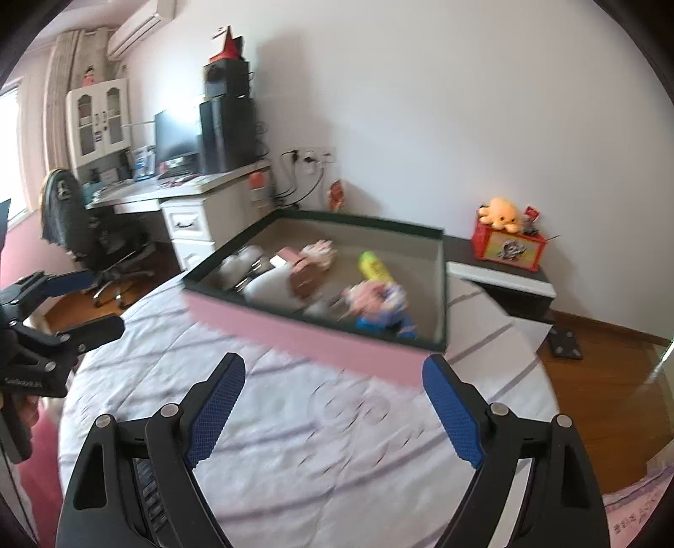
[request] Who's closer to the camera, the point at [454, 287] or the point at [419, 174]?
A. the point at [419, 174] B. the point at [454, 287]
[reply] B.
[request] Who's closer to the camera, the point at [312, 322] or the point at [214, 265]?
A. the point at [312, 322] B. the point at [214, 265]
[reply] A.
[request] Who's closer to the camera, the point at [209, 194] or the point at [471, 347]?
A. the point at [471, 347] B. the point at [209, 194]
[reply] A.
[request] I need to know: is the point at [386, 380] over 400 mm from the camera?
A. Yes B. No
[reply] B.
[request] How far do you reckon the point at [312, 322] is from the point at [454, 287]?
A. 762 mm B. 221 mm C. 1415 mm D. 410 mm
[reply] B.
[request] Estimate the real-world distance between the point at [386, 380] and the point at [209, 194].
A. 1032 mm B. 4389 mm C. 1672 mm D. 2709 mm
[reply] A.
